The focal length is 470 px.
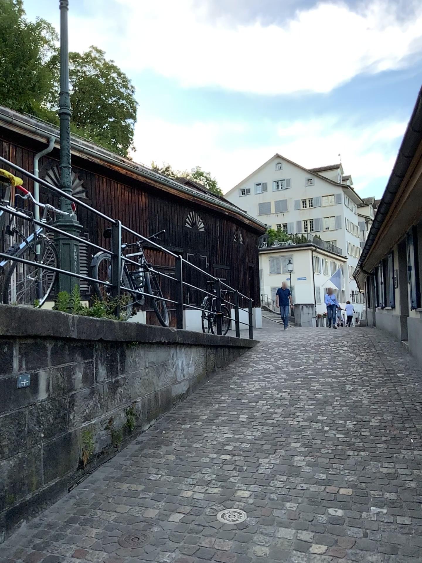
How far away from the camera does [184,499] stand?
309cm

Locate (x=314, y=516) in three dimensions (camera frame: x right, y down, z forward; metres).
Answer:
(0.63, 1.45, 2.82)

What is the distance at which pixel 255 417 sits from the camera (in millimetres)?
4805

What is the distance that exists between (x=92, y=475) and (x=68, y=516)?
61 centimetres

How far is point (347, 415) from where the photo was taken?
4730 mm

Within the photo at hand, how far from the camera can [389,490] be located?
312 centimetres

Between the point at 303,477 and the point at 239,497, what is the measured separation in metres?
0.54

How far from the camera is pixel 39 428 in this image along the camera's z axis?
9.96 feet

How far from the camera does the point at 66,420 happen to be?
334 centimetres

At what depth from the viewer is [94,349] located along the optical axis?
12.3ft

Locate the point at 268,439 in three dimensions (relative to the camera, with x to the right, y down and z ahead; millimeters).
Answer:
(513, 1453, 4141)

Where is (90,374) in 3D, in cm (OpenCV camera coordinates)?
(-95, 78, 370)

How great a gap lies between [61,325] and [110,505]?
1.21m

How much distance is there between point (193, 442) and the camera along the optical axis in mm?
4164

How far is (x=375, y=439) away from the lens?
13.2ft
